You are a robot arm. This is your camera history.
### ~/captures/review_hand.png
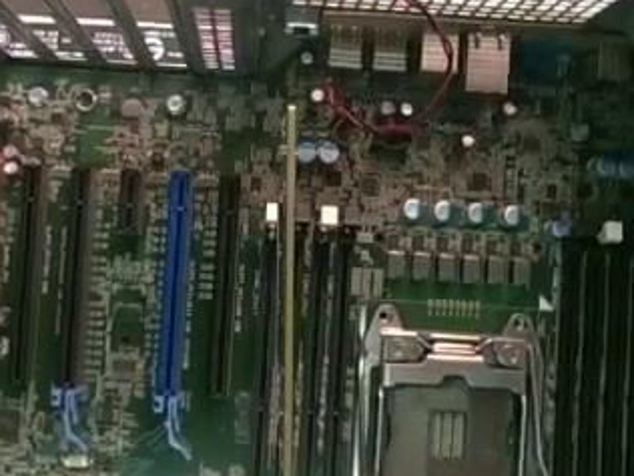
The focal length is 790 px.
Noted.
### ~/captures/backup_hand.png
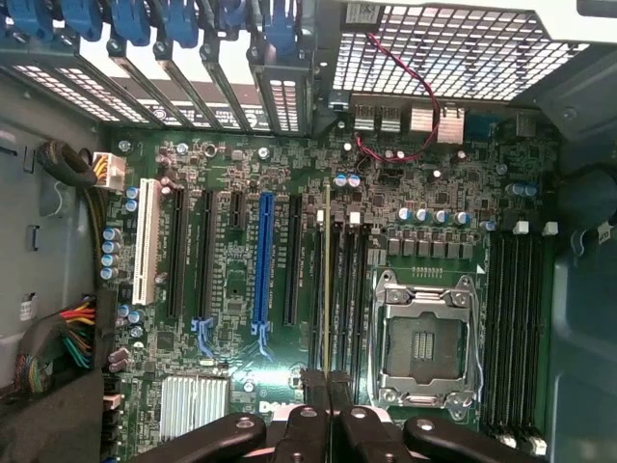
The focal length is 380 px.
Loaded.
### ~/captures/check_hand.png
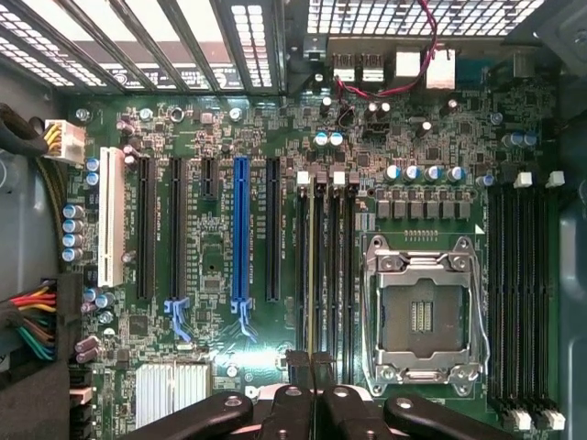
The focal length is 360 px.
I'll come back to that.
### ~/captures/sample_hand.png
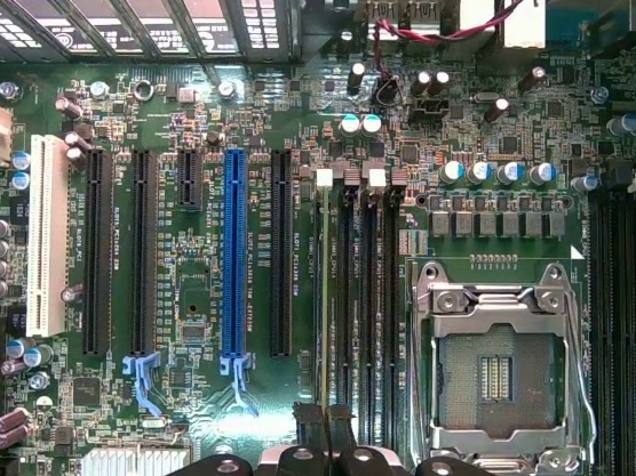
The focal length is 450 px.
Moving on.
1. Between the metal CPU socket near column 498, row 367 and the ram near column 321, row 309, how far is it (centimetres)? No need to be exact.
8 cm
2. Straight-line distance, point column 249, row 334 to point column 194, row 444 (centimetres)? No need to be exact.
5 cm
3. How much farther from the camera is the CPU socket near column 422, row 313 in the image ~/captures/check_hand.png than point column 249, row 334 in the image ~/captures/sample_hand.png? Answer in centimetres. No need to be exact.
3 cm
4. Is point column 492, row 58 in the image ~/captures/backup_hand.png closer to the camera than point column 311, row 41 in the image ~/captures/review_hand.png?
Yes
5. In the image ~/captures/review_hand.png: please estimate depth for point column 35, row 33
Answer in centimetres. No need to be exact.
28 cm
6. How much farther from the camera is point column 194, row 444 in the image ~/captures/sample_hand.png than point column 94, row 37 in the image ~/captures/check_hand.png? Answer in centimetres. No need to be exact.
3 cm
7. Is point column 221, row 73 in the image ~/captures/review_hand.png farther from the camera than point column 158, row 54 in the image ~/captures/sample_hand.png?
Yes
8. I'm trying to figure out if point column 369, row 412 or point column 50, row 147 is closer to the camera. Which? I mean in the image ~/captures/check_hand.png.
Point column 369, row 412
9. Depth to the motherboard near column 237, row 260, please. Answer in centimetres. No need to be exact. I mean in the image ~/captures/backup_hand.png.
27 cm
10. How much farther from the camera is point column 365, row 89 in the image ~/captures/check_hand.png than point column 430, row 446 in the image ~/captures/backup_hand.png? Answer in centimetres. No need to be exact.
15 cm
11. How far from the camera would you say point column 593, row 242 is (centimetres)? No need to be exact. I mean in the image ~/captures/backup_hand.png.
24 cm
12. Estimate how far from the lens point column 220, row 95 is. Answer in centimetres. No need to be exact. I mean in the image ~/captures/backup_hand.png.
20 cm
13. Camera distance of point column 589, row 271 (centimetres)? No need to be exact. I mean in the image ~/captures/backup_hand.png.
24 cm
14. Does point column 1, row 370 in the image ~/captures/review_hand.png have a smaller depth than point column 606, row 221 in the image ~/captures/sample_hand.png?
No
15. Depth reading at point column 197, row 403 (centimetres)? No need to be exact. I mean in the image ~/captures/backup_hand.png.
26 cm
